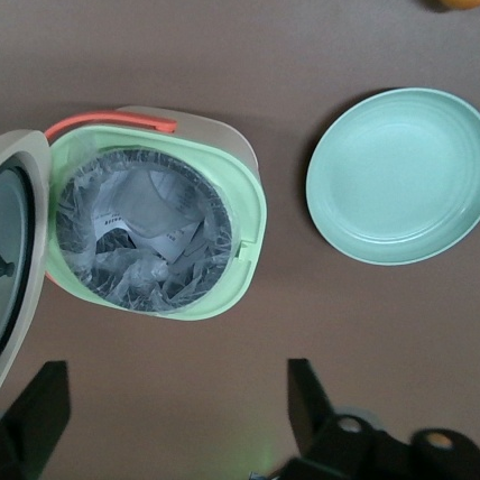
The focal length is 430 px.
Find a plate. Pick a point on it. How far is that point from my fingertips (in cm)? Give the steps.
Where the fingertips would meet: pixel (181, 360), depth: about 15.5 cm
Plate: pixel (402, 177), depth: about 47.8 cm
Forward = object depth - fingertip depth = 47.8 - 15.5 = 32.3 cm
Right of the fingertips: about 22.4 cm
Down from the fingertips: about -9.1 cm
Distance = sqrt(forward^2 + right^2 + down^2) = sqrt(32.3^2 + 22.4^2 + (-9.1)^2) = 40.3 cm
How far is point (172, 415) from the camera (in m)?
0.645
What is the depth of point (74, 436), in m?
0.680
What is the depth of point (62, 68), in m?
0.469
